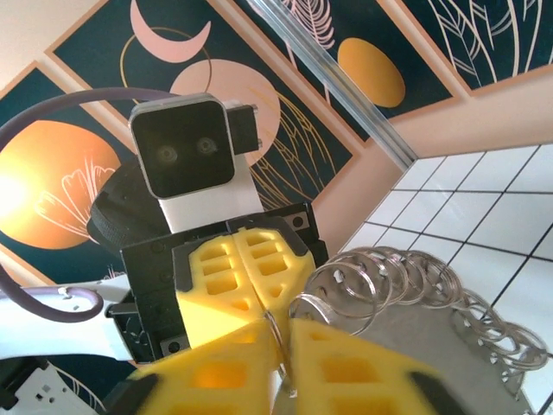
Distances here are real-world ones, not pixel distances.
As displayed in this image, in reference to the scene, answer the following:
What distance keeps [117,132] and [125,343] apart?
1.812 ft

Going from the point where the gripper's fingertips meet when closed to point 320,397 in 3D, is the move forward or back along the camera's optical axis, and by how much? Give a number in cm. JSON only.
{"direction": "back", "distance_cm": 3.6}

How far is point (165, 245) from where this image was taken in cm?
16.5

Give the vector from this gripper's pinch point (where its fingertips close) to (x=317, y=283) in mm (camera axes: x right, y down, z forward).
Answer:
(13, -9, 28)

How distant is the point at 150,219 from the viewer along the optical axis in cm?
23.0

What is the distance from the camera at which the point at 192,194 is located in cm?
17.2

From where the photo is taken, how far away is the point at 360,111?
0.816 m

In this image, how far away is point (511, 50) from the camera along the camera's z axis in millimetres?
468

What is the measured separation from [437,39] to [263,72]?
0.374m

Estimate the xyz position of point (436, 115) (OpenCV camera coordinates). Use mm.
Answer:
(322, -192, 680)

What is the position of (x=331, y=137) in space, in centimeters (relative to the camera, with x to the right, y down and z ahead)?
(13.3, -17.7, 82.7)

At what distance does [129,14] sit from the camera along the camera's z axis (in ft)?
2.292

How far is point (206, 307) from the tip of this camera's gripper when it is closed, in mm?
28

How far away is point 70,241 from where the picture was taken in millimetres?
702

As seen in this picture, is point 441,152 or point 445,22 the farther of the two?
point 441,152

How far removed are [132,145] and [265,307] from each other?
705 mm

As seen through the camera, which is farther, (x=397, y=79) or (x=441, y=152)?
(x=441, y=152)

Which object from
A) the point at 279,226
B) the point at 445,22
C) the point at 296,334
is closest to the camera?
the point at 296,334

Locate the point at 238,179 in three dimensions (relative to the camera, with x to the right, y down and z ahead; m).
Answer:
(-0.019, -0.017, 0.178)

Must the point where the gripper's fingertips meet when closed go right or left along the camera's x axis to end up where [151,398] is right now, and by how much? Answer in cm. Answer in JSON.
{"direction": "left", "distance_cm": 2.3}

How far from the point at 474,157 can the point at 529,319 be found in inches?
14.51

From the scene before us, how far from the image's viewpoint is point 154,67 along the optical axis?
71.9 centimetres

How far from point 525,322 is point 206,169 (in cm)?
37.2

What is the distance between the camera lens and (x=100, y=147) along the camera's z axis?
704 millimetres

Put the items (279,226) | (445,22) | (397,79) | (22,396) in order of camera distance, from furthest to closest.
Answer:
(397,79) → (445,22) → (22,396) → (279,226)

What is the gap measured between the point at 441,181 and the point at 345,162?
24.0cm

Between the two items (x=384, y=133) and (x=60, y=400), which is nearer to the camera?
(x=60, y=400)
